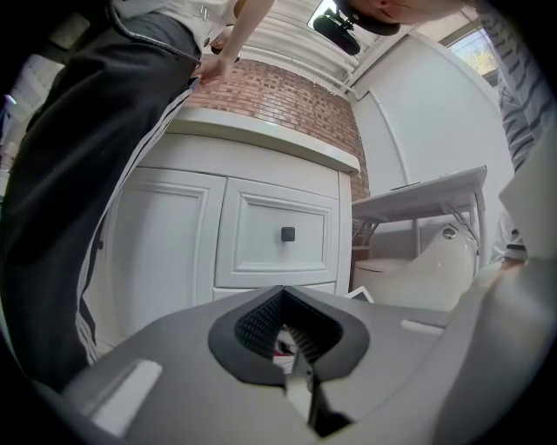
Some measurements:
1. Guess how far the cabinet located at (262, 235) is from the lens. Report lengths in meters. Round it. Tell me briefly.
The cabinet located at (262, 235) sits 0.28 m from the camera.
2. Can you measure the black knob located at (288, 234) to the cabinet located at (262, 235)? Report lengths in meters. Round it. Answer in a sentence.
The real-world distance between the black knob located at (288, 234) and the cabinet located at (262, 235) is approximately 0.06 m.
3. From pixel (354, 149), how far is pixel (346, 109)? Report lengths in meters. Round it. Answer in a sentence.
Pixel (346, 109) lies at a distance from pixel (354, 149) of about 0.72 m.
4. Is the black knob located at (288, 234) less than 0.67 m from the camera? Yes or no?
Yes.
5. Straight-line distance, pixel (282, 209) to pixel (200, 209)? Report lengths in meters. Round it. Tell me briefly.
The estimated distance from pixel (200, 209) to pixel (282, 209) is 0.17 m.
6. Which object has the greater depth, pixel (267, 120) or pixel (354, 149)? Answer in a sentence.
When pixel (267, 120) and pixel (354, 149) are compared by camera distance, the farther is pixel (354, 149).
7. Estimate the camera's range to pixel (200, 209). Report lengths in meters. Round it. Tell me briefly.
Pixel (200, 209) is at a depth of 0.24 m.
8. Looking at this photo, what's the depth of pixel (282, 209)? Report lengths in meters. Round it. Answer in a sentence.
Seen from the camera, pixel (282, 209) lies at a depth of 0.30 m.
